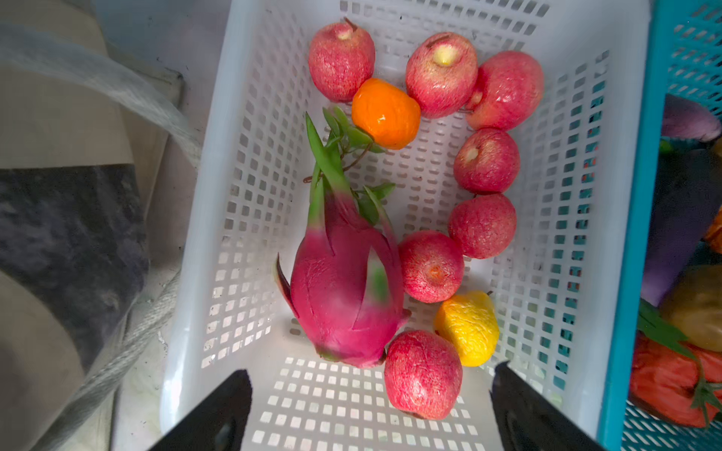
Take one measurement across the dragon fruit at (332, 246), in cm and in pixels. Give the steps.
True size ~ 17.8 cm
Edge pixels: (307, 114), (356, 366)
Size in pixels = sqrt((356 - 307)**2 + (366 - 114)**2) = 257 px
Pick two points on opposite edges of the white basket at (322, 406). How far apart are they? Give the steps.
True size ~ 26.7 cm
Edge pixels: (195, 196), (623, 244)
Size in pixels = sqrt((623 - 195)**2 + (244 - 196)**2) = 431 px
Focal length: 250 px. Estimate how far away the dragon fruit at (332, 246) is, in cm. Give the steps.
Depth = focal length * true size / size in pixels = 250 * 17.8 / 257 = 17.3 cm
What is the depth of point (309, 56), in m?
0.213
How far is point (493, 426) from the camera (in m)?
0.202
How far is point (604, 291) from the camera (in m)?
0.163
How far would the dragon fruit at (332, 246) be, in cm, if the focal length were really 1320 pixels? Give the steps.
Depth = focal length * true size / size in pixels = 1320 * 17.8 / 257 = 91.4 cm
